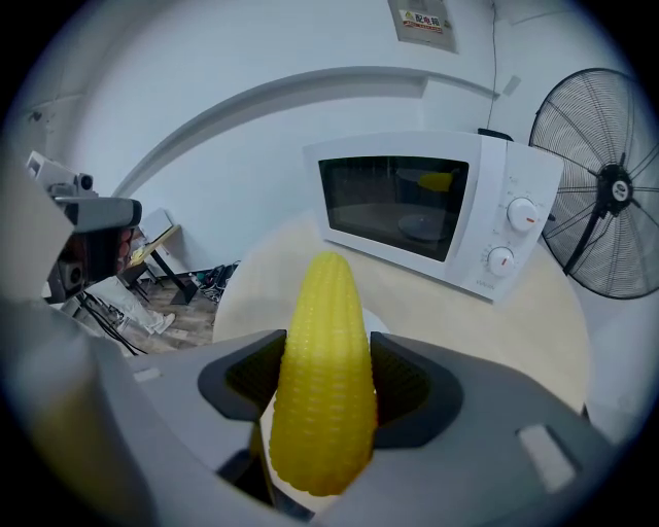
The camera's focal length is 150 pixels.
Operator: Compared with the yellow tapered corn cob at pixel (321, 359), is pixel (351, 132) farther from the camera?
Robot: Yes.
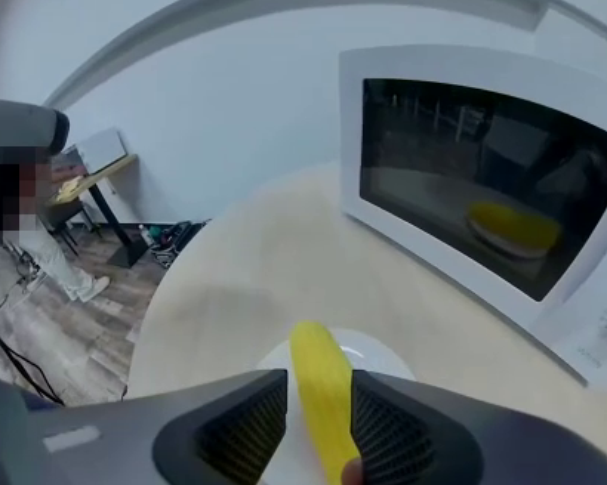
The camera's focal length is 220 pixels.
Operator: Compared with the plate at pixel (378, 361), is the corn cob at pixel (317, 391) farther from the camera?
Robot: No.
